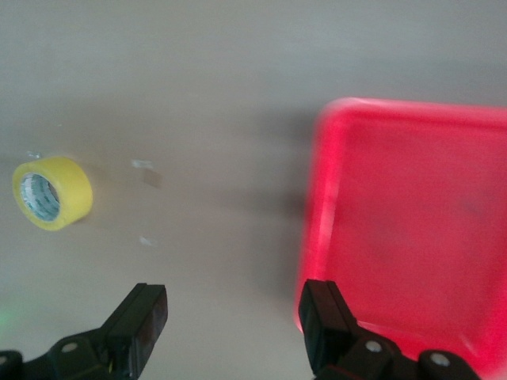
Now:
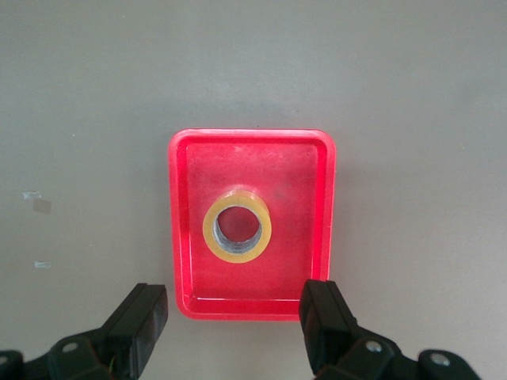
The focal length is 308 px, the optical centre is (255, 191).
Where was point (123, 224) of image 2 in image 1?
[241, 212]
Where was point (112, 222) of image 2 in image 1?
[228, 208]
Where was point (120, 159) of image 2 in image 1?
[248, 131]
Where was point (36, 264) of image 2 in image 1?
[142, 239]
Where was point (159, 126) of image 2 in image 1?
[308, 90]
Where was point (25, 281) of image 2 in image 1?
[130, 255]
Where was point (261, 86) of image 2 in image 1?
[487, 34]
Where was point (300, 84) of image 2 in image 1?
out of view
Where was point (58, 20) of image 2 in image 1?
out of view
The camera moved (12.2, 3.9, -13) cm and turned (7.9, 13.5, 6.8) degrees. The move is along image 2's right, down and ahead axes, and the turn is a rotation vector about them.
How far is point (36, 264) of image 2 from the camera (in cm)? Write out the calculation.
Match in image 1: (142, 239)
Lens distortion: small
Corrected for the turn = (142, 239) rotated by (-7.9, -13.5, -6.8) degrees = (54, 313)
Parallax in y = 313 − 264 = 49 px
Pixels from centre = 313 − 191 = 122 px
Depth = (focal length × move down − pixels from centre × move ahead) ÷ parallax = (308 × 3.9 − 122 × (-13)) ÷ 49 = (1201.2 − (-1586)) ÷ 49 = 2787.2 ÷ 49 = 56.9 cm
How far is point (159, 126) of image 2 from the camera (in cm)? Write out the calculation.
Match in image 1: (308, 90)
Lens distortion: small
Corrected for the turn = (308, 90) rotated by (-7.9, -13.5, -6.8) degrees = (225, 135)
Parallax in x = 225 − 159 = 66 px
Pixels from centre = 225 − 255 = -30 px
Depth = (focal length × move right − pixels from centre × move ahead) ÷ parallax = (308 × 12.2 − (-30) × (-13)) ÷ 66 = (3757.6 − 390) ÷ 66 = 3367.6 ÷ 66 = 51.0 cm
